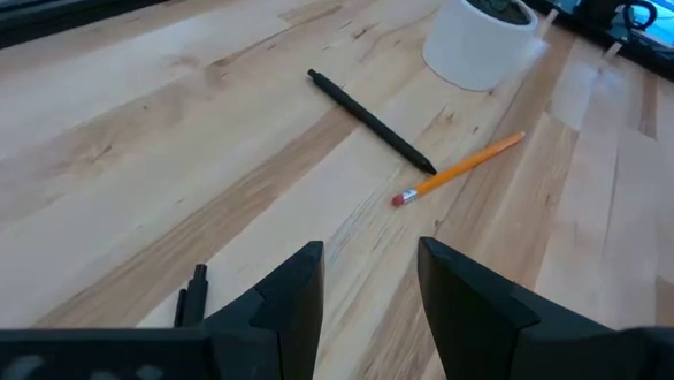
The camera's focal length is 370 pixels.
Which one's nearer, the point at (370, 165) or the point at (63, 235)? The point at (63, 235), I think.
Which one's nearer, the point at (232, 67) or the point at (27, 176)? The point at (27, 176), I think.
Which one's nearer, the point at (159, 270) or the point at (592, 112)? The point at (159, 270), I think.
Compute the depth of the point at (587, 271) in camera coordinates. 28.6 cm or so.
